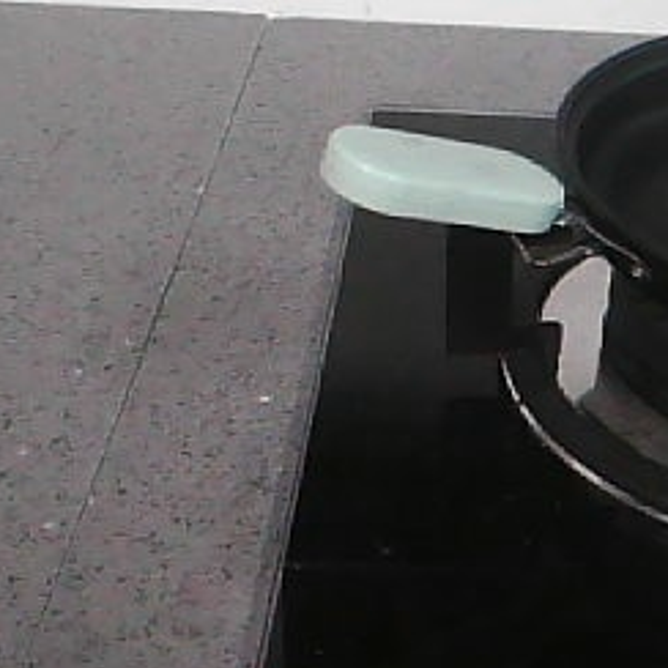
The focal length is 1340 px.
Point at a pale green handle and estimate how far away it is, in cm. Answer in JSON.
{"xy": [390, 171], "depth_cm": 31.5}
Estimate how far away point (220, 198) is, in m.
0.531
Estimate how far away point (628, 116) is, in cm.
44.0
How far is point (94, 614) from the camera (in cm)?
35.6
